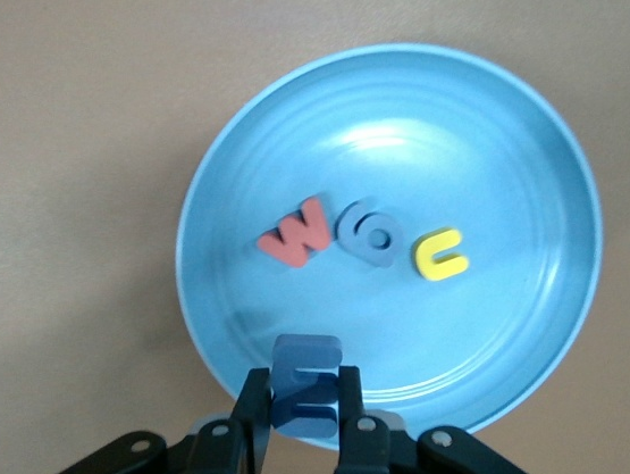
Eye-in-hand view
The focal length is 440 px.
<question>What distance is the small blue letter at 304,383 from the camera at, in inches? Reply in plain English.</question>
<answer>I'd say 5.9 in.</answer>
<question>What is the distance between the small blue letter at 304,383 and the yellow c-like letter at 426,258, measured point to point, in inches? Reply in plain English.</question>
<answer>roughly 3.8 in</answer>
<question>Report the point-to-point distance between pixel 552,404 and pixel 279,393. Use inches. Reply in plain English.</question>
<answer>It's about 7.3 in.</answer>
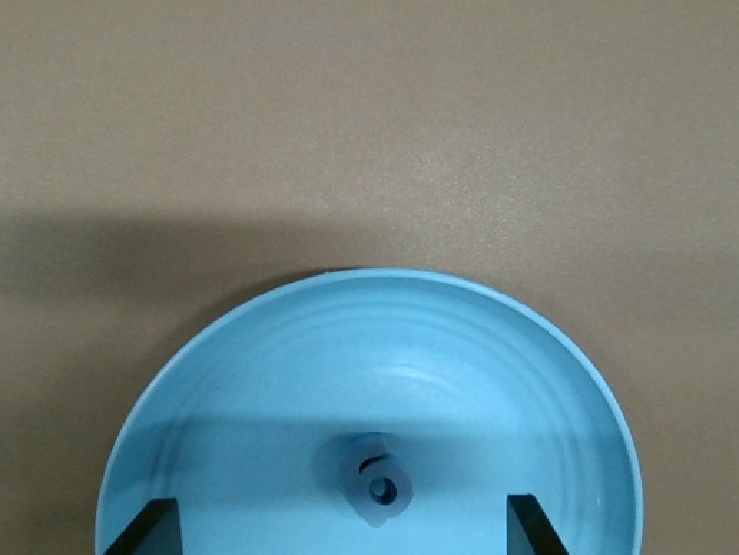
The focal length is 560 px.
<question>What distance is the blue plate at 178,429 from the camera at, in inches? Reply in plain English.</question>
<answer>I'd say 7.8 in.</answer>
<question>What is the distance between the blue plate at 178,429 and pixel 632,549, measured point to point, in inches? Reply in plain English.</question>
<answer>roughly 6.8 in</answer>
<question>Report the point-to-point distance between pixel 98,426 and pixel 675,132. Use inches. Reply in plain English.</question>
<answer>It's about 9.8 in.</answer>
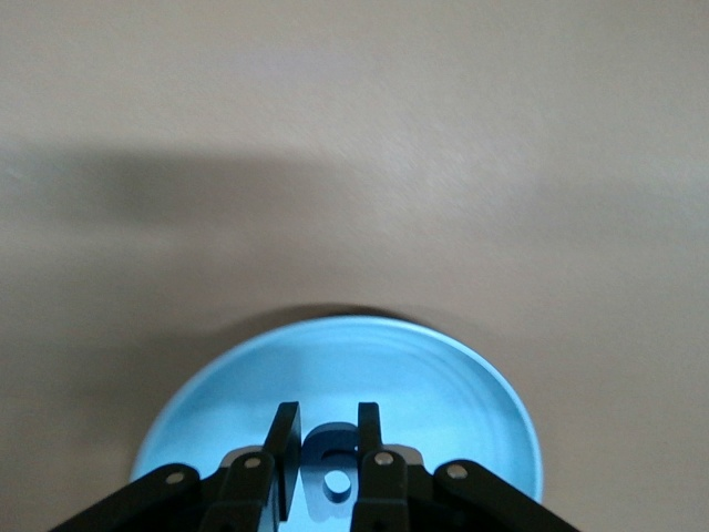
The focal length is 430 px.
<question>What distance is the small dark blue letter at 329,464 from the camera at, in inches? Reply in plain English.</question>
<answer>I'd say 5.5 in.</answer>
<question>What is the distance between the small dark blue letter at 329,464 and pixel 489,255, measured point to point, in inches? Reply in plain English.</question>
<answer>roughly 5.0 in</answer>
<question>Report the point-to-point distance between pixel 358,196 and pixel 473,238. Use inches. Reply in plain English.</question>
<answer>It's about 2.4 in.</answer>
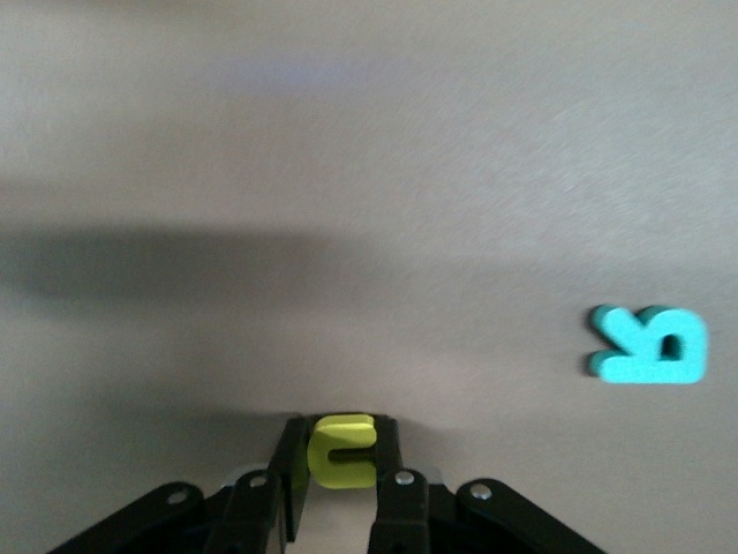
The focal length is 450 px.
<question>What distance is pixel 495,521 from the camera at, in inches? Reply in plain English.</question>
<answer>I'd say 3.8 in.</answer>
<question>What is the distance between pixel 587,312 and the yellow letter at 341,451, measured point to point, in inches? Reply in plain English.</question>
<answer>roughly 3.8 in</answer>
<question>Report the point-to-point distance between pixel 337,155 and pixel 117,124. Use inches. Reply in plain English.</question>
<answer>It's about 3.0 in.</answer>
